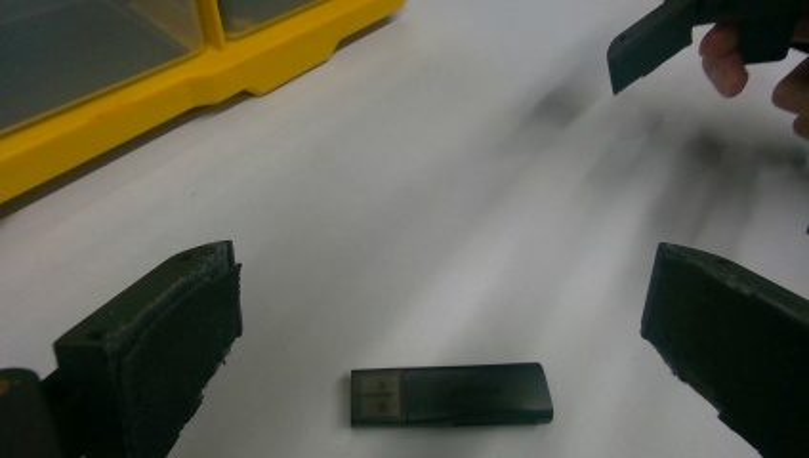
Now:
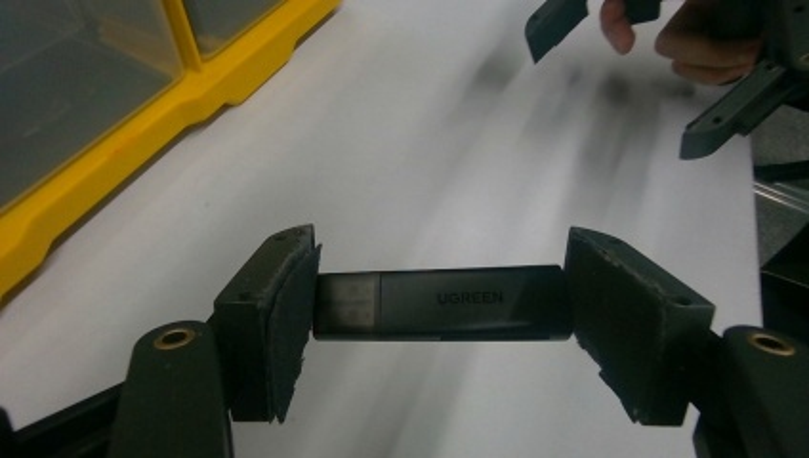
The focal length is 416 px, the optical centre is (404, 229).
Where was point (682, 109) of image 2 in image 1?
[789, 181]
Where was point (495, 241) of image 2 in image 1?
[525, 302]
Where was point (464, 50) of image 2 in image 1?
[528, 78]
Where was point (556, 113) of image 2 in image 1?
[626, 162]
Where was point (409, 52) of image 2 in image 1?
[464, 71]
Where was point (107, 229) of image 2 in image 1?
[73, 203]
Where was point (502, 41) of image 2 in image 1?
[575, 71]
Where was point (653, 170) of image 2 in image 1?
[745, 250]
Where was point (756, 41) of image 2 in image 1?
out of view
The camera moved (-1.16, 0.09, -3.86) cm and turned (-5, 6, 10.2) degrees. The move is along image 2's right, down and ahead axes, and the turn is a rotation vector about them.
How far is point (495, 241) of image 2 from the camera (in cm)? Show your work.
Match in image 1: (525, 302)
Lens distortion: small
Corrected for the turn = (525, 302) rotated by (5, -6, -10.2) degrees = (486, 246)
Shift in x = 486 - 495 = -9 px, too small to triangulate
Depth by eye: about 20.3 cm
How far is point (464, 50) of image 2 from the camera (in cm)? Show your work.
Match in image 1: (528, 78)
Lens distortion: small
Corrected for the turn = (528, 78) rotated by (5, -6, -10.2) degrees = (454, 23)
Shift in y = 23 - 50 = -27 px
Pixels from centre = 23 - 229 = -206 px
Depth = (focal length * move down - pixels from centre * move ahead) / shift = (416 * 0.09 - (-206) * (-3.86)) / (-27) = (37.44 - 795.16) / (-27) = -757.72 / (-27) = 28.1 cm
